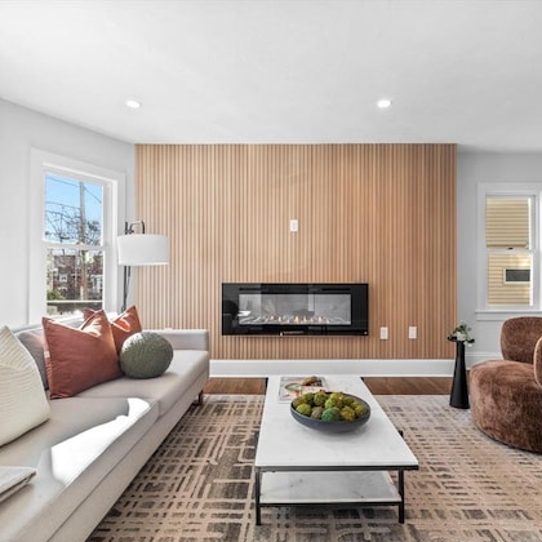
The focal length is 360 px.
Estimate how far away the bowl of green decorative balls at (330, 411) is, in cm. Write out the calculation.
Endpoints: (289, 406), (370, 416)
Actual size: about 36.7 cm
Size in pixels = sqrt((370 - 289)^2 + (416 - 406)^2) = 82 px
Distance from the camera = focal length * actual size / size in pixels = 360 * 36.7 / 82 = 161.1 cm
